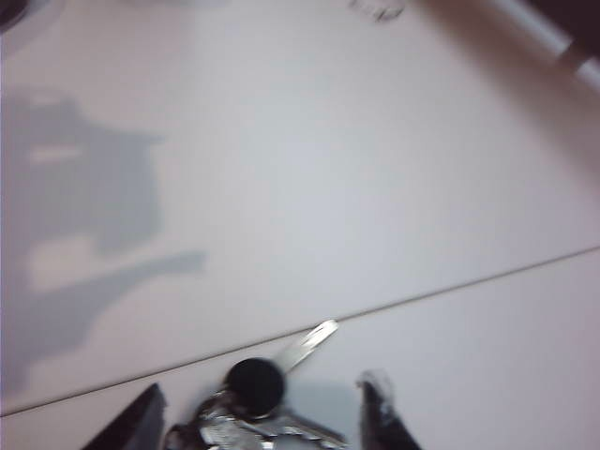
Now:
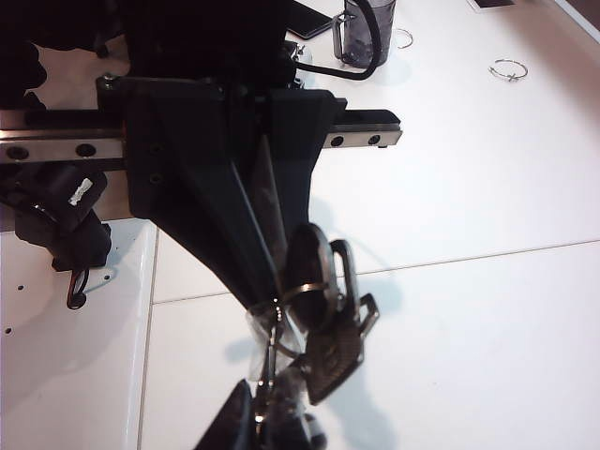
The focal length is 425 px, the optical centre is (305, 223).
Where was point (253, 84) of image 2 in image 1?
out of view
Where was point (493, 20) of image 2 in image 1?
out of view
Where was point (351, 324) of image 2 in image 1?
on the gripper
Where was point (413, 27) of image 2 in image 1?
out of view
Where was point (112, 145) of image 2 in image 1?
out of view
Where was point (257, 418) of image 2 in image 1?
moved
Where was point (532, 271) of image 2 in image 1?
[430, 331]
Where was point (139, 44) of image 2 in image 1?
moved
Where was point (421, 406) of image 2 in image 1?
out of view
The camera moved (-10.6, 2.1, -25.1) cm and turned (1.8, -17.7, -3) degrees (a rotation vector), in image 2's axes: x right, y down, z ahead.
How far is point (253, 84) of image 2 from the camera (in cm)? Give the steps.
Match in image 1: out of view, so can't triangulate
Depth by eye: about 16.2 cm
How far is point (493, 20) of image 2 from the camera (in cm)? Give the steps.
Match in image 1: out of view, so can't triangulate
Depth by eye: about 76.7 cm
